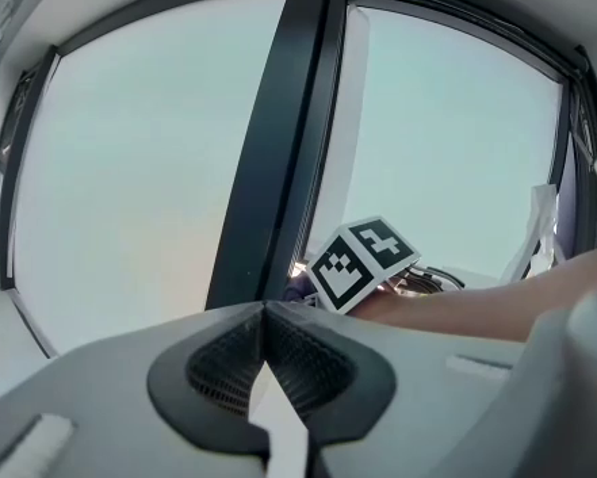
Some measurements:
[request] Estimate how far from the lens the point at (295, 316) is.
[reply] Approx. 97 mm.
[request] Could you estimate how far the point at (275, 367) is from the camera?
[reply] Approx. 106 mm.
[request] So is the point at (383, 161) further from the camera than 400 mm, would you say?
[reply] Yes.
[request] Q: distance between the point at (295, 316) and the point at (375, 280)?
[reply] Approx. 106 mm.
[request] How much distance separates the camera from the point at (375, 280)?
[reply] Approx. 178 mm.
[request] Please tell me the depth of the point at (320, 298) as seen from the camera.
[reply] Approx. 211 mm.
